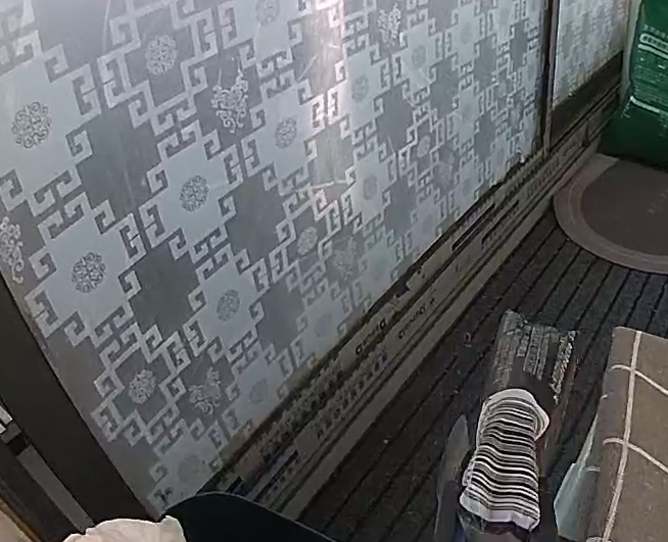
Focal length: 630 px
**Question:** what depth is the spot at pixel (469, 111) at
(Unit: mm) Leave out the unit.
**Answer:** 827

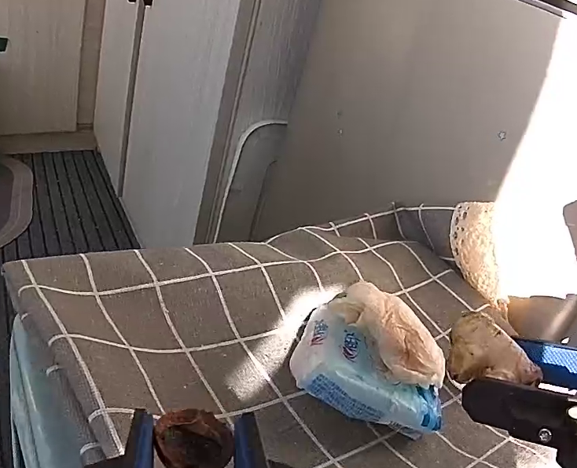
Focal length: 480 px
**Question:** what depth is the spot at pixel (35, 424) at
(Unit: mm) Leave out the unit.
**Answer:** 187

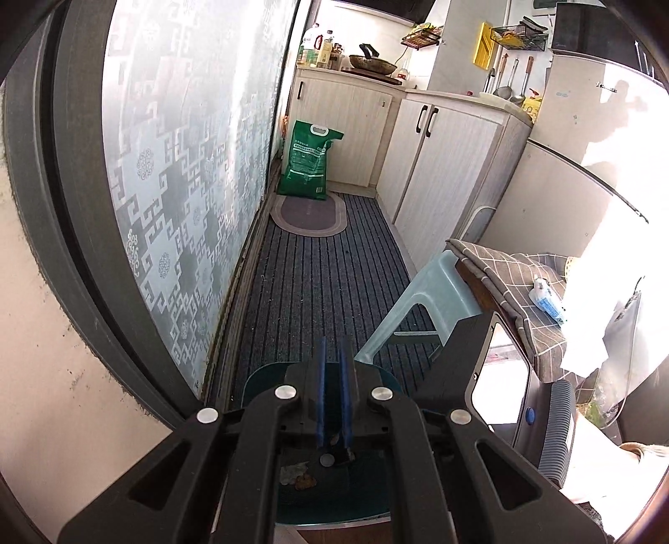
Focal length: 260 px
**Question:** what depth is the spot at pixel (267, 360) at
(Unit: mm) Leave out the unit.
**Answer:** 632

